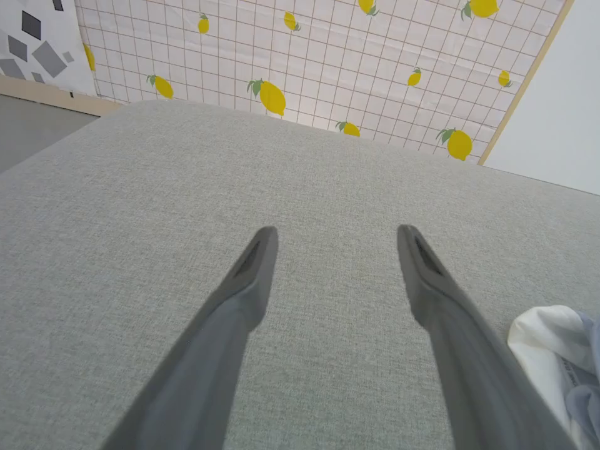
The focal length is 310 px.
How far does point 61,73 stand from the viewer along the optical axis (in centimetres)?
99.9

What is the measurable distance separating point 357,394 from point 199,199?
0.647ft

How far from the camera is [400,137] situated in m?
0.921

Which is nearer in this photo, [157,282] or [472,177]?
[157,282]

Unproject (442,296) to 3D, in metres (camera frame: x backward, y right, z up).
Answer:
(-0.073, 0.035, -0.018)

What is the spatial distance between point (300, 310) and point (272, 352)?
0.033m

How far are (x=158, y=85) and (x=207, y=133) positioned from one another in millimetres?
754

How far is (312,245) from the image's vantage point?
24.7 cm

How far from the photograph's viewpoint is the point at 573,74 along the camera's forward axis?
852 millimetres

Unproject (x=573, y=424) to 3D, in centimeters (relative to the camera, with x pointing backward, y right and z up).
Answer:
(-16.6, 16.5, -12.1)

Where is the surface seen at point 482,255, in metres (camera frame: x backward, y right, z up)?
(-0.262, 0.165, -0.027)

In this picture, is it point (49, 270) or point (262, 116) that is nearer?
point (49, 270)

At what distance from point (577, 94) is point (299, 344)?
124.8 centimetres

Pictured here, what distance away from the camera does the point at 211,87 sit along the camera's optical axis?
0.939m

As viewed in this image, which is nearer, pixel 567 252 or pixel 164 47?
pixel 567 252

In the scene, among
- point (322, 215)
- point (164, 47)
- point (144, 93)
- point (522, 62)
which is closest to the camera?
point (322, 215)

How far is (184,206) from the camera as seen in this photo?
0.267 metres

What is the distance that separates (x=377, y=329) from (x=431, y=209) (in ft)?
0.526

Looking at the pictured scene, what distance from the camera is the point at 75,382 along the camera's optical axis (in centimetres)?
16.4

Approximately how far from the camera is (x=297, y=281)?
8.70 inches

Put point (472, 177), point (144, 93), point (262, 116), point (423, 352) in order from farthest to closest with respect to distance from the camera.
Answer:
point (144, 93), point (262, 116), point (472, 177), point (423, 352)

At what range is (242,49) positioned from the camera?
848mm

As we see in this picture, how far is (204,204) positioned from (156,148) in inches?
4.49
